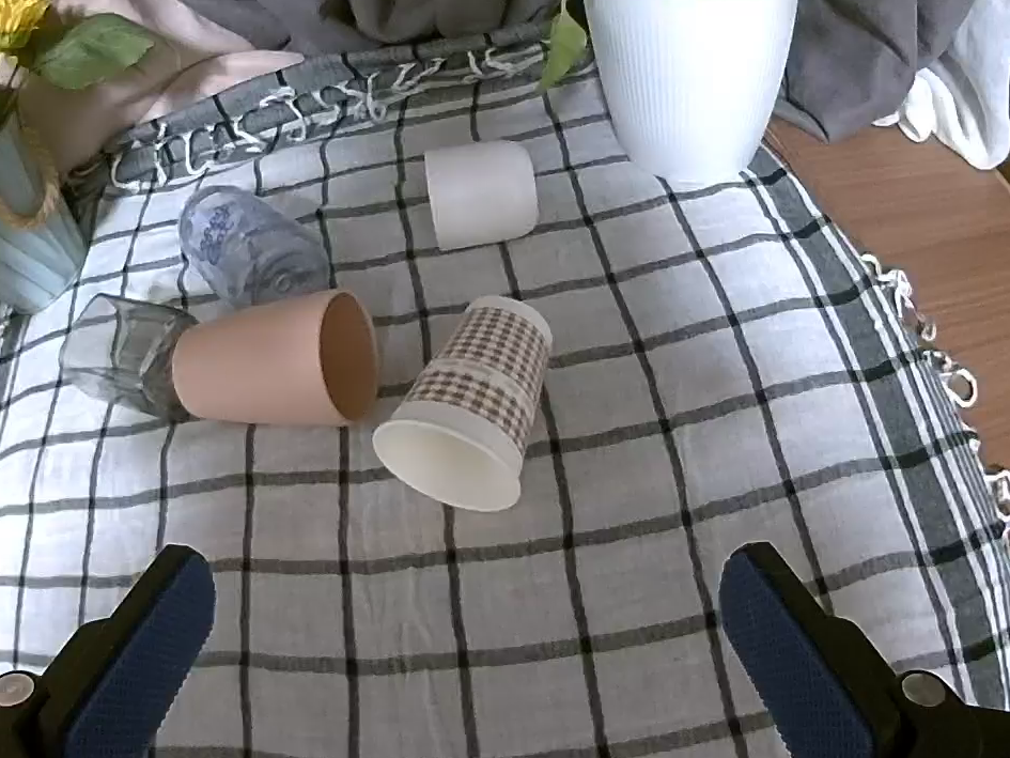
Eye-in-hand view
Turning the picture 90 degrees clockwise into portrait, which half would hold the white plant pot at pixel (690, 67), the top or bottom? Bottom.
Left or right: which direction should I push the white plant pot at pixel (690, 67) to close its gap with the photo's centre line? Left.
